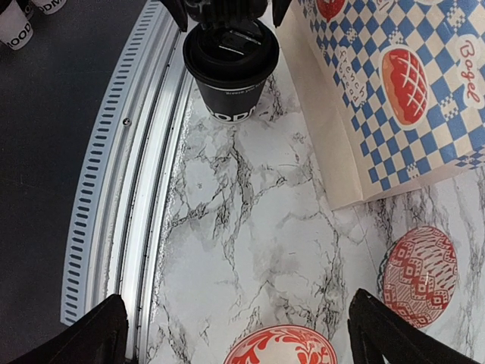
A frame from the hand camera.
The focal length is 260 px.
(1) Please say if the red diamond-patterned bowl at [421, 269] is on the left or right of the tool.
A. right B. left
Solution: A. right
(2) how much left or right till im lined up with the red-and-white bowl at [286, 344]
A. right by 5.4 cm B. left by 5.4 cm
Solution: A. right by 5.4 cm
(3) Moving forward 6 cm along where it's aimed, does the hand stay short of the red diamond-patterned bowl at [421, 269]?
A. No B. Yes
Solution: B. Yes
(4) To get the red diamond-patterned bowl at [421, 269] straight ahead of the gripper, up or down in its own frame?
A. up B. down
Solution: B. down
